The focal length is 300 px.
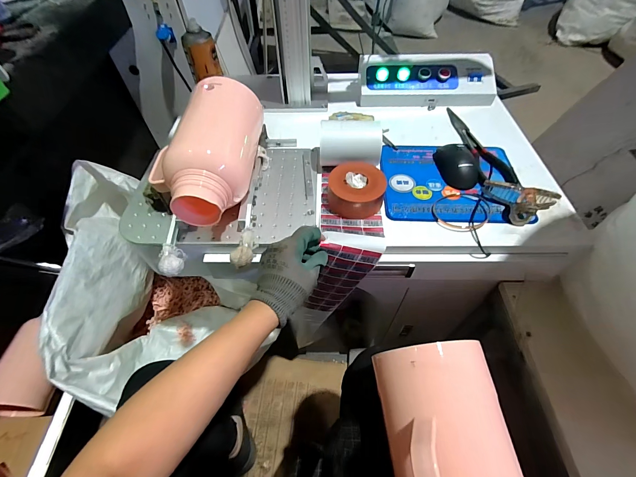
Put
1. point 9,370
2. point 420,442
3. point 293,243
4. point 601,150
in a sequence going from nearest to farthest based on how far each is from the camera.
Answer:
1. point 420,442
2. point 293,243
3. point 9,370
4. point 601,150

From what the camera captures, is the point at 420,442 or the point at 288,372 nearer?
the point at 420,442

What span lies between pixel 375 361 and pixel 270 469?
0.587 metres

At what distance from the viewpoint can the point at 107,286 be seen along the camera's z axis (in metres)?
0.674

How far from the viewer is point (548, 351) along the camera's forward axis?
477 millimetres

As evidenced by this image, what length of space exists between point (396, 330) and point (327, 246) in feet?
1.322

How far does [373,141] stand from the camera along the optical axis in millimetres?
540

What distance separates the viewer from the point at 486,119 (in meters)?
0.667

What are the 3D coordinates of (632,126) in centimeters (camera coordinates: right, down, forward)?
(69.1, -24.5, 65.5)

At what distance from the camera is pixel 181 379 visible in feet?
1.024

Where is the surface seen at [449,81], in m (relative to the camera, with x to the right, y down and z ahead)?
(0.303, -0.362, 0.684)

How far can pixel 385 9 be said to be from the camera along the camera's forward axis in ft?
7.682

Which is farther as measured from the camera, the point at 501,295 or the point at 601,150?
the point at 601,150

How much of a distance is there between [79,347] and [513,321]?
0.810 metres

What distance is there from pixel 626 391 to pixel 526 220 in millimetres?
269

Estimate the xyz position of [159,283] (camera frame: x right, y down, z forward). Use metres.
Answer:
(-0.512, 0.146, 0.963)

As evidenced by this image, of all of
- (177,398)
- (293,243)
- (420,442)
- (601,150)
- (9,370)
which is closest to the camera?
(420,442)

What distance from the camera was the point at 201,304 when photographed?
87.3 centimetres

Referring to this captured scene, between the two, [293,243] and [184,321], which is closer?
[293,243]

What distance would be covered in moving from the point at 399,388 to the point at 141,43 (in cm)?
129.4

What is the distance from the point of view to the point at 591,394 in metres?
0.428

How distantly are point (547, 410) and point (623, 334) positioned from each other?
15.0 cm

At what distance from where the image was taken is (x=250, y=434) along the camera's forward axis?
0.761m
